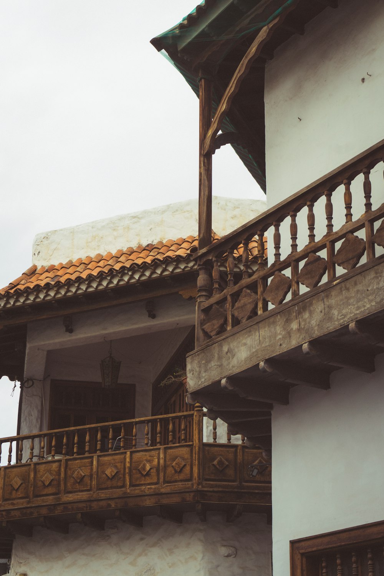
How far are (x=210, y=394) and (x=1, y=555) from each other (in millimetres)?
8495

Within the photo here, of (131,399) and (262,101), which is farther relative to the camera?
(131,399)

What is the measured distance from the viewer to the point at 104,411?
46.8 feet

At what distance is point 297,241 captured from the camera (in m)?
7.77

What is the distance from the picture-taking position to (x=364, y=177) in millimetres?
6766

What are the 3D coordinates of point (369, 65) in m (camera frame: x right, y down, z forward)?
(1.57, -1.97, 7.69)

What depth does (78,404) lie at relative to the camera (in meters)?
14.3

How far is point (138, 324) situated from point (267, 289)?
569cm

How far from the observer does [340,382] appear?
22.6 ft

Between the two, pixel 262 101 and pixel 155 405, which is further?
pixel 155 405

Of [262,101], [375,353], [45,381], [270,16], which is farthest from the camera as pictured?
[45,381]

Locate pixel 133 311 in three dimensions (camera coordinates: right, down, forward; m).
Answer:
(-0.85, 0.34, 12.67)

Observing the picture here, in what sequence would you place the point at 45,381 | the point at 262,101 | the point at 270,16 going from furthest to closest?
the point at 45,381, the point at 262,101, the point at 270,16

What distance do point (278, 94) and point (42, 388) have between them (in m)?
7.20

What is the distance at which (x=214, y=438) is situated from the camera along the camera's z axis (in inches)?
421

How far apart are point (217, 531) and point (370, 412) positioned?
5280mm

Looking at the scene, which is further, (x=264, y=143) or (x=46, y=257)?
(x=46, y=257)

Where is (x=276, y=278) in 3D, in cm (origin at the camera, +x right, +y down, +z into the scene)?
(68, -8, 700)

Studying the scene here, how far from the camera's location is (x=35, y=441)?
13.7 meters

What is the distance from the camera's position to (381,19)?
303 inches

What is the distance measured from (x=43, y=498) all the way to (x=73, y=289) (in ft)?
9.33

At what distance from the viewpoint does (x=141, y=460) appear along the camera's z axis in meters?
11.0

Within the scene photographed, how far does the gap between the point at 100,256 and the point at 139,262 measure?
5.04 ft
